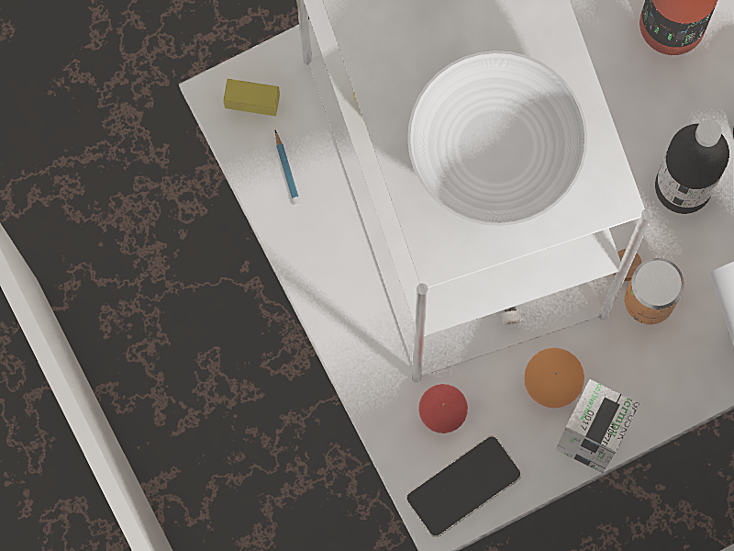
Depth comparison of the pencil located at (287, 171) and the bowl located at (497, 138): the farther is the pencil.
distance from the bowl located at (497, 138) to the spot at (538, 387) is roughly 61 centimetres
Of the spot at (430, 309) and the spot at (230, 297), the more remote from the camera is the spot at (230, 297).
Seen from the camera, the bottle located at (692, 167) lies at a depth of 356 centimetres.
